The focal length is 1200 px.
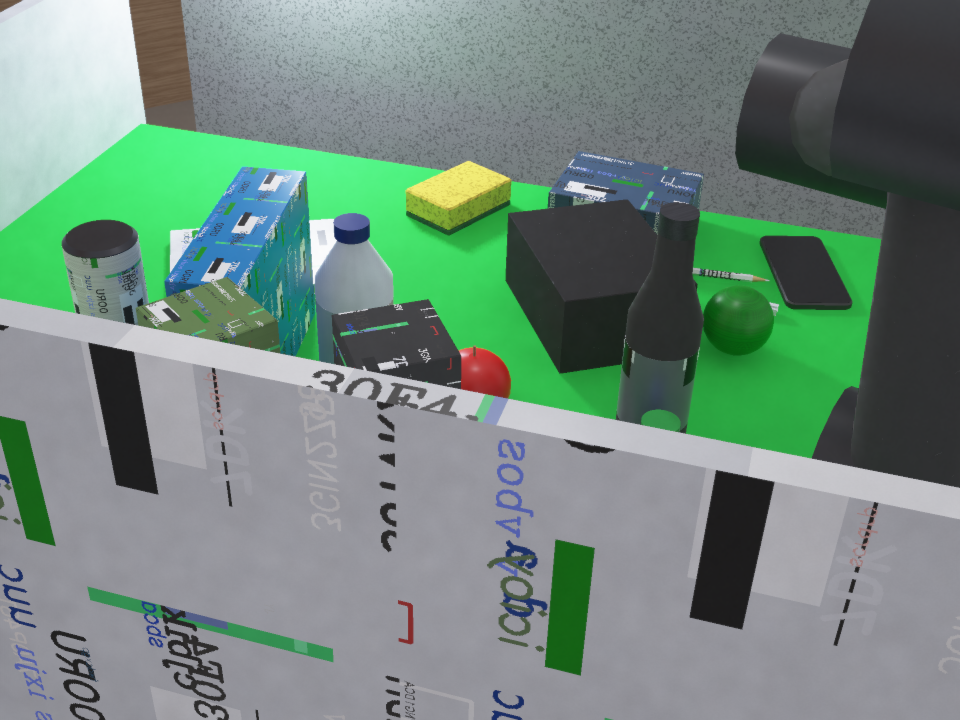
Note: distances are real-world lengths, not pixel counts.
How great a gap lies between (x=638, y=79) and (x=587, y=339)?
532 mm

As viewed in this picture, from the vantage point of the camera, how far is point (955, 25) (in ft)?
1.602

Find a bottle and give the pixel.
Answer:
(664, 325)

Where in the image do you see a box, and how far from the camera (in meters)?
[579,277], 1.105 meters

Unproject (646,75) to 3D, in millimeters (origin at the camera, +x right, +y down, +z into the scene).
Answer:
(208, -356, 1498)

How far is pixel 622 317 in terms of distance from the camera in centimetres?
110.0

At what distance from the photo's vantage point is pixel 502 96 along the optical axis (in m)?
1.570

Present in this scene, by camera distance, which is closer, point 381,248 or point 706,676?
point 706,676

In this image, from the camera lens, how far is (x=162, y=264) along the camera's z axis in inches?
49.67

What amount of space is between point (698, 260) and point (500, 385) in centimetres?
37.2

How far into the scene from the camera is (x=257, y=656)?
0.658 m

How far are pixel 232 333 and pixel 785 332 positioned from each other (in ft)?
1.985

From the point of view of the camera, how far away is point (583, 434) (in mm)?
514

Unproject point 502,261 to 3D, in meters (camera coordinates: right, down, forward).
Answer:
(0.024, -0.106, 1.285)

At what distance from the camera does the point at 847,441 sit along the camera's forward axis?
754 mm

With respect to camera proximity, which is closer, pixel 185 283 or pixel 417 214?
pixel 185 283

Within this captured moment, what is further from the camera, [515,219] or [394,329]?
[515,219]

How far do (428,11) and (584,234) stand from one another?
514 millimetres

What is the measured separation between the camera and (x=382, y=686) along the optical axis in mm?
641
